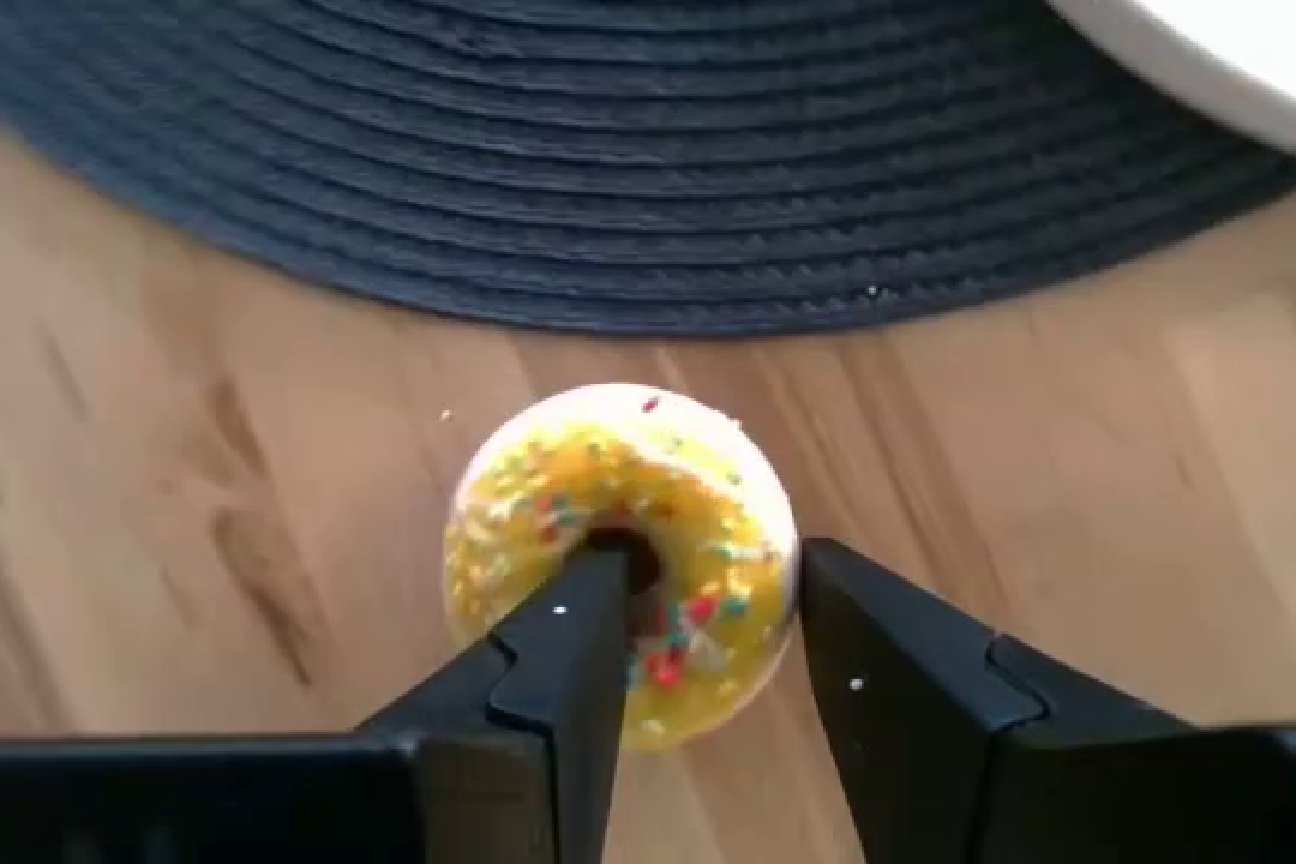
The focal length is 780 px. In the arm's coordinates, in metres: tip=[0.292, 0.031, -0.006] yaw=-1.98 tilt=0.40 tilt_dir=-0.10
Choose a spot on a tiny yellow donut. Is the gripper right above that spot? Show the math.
Tiny yellow donut: at (565, 502)
Going straight down, the gripper lands at: (725, 568)
Error right in the image ≈ -0.021 m
Error up in the image ≈ 0.010 m
Image right, in the arm's axes = (cos(yaw), sin(yaw)) = (cos(-1.98), sin(-1.98)) = (-0.398, -0.917)
Image up, in the arm's axes = (-sin(yaw), cos(yaw)) = (0.917, -0.398)
Move = error right * image right + error up * image up = -0.021 * (-0.398, -0.917) + 0.010 * (0.917, -0.398) = (0.018, 0.015) m
New position = tip + move = (0.292, 0.031) + (0.018, 0.015) = (0.310, 0.046) m
Distance to move = sqrt(0.018^2 + 0.015^2) = 0.023 m
Lined up (within 0.02 m)? 0.023 >= 0.02, so no
